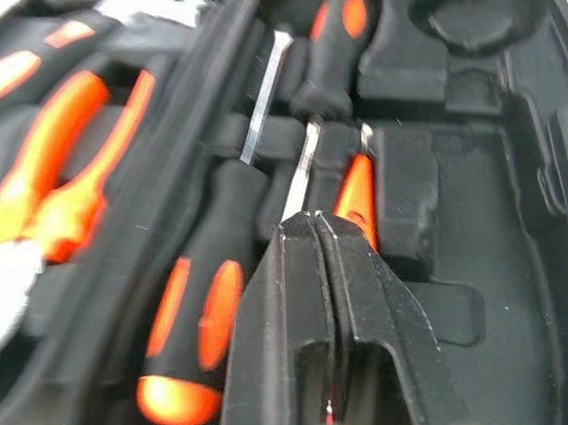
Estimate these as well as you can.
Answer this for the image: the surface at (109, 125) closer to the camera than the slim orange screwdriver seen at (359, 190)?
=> No.
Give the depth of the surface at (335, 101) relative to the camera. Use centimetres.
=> 15.4 centimetres.
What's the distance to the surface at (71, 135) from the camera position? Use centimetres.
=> 16.5 centimetres.
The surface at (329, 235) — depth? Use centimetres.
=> 7.8 centimetres.
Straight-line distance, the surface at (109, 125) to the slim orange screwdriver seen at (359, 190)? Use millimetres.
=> 109 millimetres.
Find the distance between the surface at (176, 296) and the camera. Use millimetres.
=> 115 millimetres.
